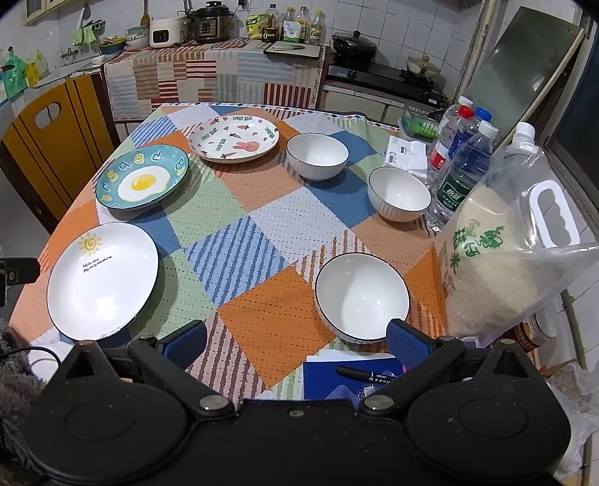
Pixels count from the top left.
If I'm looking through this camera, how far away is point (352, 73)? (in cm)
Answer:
123.3 cm
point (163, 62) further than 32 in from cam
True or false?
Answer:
true
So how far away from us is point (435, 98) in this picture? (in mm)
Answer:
1232 mm
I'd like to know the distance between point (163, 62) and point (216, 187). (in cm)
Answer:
130.9 cm
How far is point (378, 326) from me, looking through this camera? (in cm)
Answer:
34.7 cm
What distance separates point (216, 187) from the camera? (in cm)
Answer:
49.5 cm
